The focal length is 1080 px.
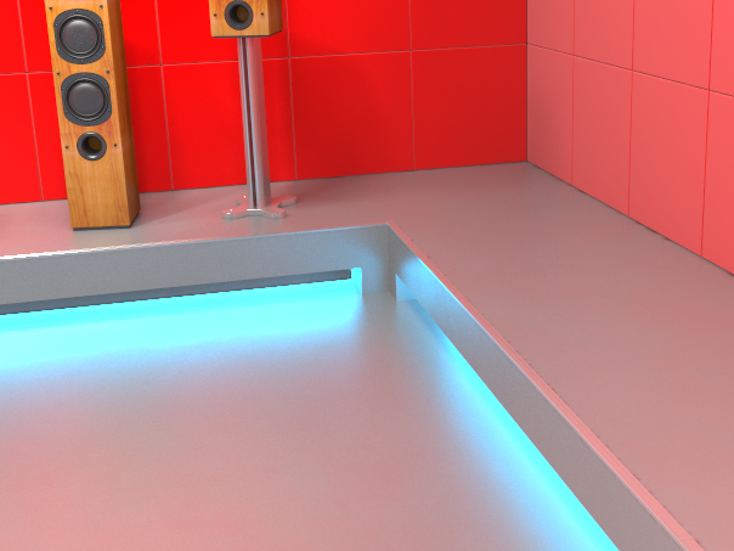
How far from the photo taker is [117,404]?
9.77 feet

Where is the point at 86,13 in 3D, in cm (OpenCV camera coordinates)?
(-93, -86, 355)

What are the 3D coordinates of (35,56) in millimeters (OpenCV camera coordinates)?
(-1249, -826, 4065)

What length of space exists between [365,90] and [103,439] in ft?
6.83

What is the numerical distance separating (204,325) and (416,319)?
2.27ft

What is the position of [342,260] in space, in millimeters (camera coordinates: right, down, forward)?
(-85, -51, 3722)

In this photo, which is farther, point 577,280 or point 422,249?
point 422,249

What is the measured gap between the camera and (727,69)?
2.94m

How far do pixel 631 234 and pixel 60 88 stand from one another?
196cm

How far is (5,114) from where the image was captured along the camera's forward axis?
13.5 ft

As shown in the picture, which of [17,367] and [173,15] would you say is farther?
[173,15]

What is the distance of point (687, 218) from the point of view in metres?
3.26

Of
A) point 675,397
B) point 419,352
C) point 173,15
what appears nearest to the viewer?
point 675,397

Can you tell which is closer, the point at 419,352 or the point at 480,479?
the point at 480,479

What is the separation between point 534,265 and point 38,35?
2.12m

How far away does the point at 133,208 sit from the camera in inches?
152

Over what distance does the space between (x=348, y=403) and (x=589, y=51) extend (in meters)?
1.70

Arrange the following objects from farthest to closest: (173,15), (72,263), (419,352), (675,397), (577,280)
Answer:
(173,15)
(72,263)
(419,352)
(577,280)
(675,397)

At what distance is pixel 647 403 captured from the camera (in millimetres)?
2260

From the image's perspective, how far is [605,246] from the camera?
3.35 metres

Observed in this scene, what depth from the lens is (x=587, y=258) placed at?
3.24m

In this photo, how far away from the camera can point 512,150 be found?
180 inches

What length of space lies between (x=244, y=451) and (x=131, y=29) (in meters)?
2.07
